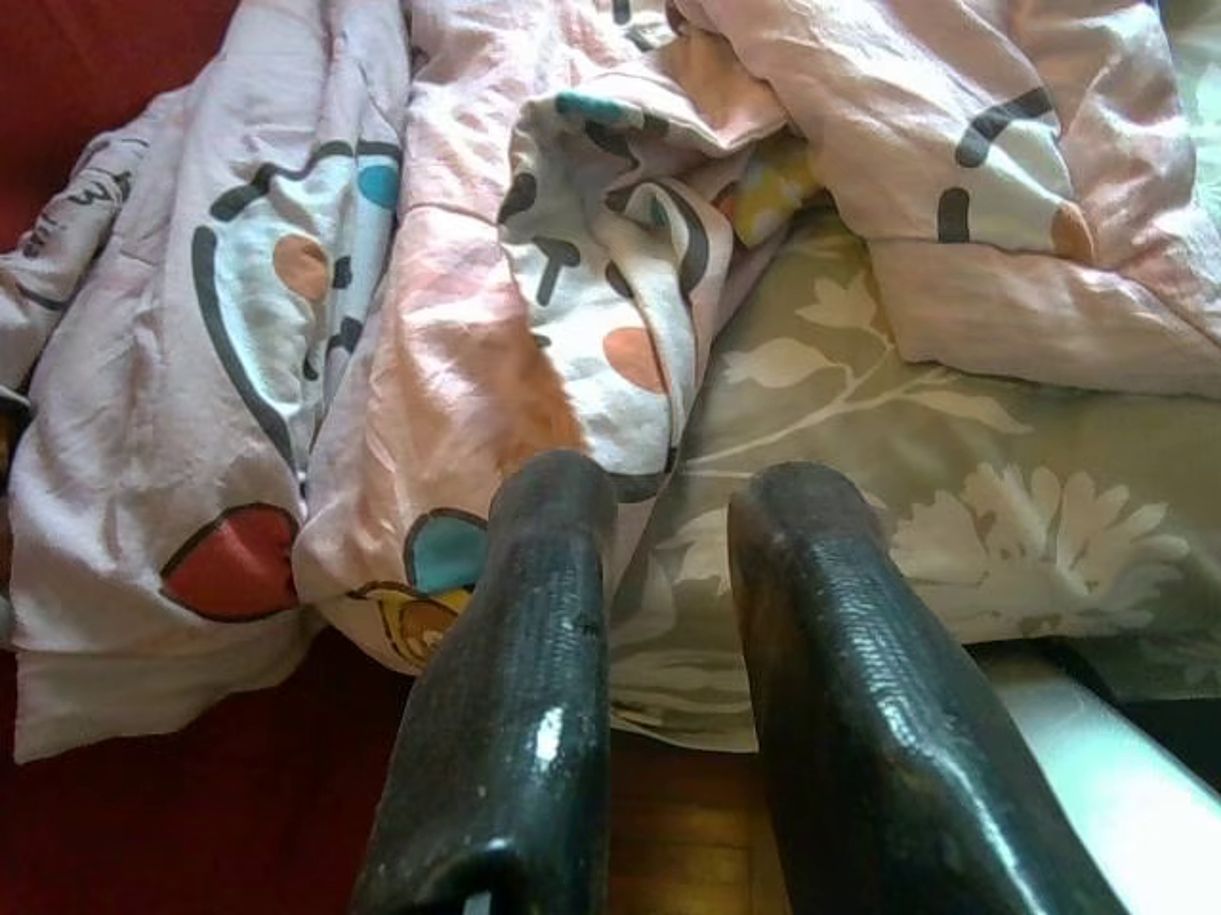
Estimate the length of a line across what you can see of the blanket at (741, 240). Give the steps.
Actual span ≈ 46.0 cm
Endpoints: (30, 407), (1188, 136)
Span in the image = √((1188 - 30)² + (407 - 136)²) = 1189 px
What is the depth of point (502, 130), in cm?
37.8
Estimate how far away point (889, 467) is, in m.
0.289
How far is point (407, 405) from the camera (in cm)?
30.8
